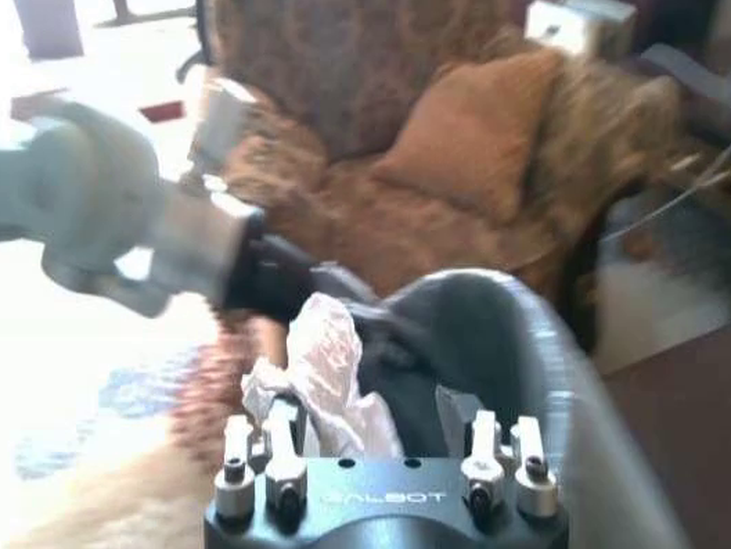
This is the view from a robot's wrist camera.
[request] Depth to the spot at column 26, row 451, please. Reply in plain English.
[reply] Roughly 4.4 feet.
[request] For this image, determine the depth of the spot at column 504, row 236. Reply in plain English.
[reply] 3.8 feet from the camera.
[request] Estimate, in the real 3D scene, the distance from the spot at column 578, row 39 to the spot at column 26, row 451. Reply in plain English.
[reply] Looks like 7.8 feet.
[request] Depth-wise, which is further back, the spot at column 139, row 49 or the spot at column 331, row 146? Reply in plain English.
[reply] I think the spot at column 139, row 49.
